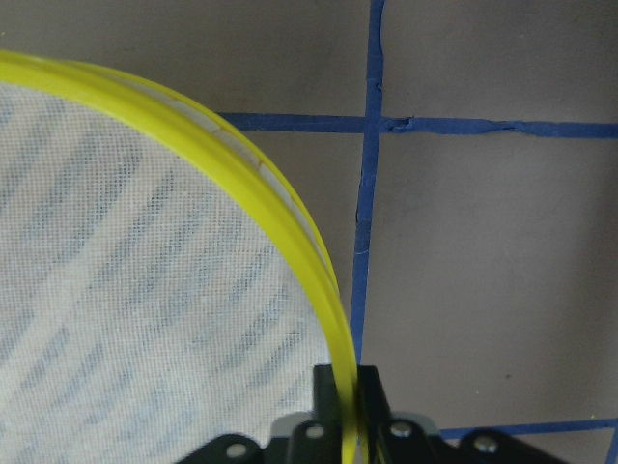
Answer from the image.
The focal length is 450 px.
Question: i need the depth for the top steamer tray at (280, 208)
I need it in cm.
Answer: Approximately 12.3 cm.

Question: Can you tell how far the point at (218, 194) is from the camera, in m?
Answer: It's about 0.164 m away.

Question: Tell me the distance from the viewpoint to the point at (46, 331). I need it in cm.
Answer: Depth: 19.1 cm.

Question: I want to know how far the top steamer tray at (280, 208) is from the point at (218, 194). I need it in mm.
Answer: Close to 49 mm.

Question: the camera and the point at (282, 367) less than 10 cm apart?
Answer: No

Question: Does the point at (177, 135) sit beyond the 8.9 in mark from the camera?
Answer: No

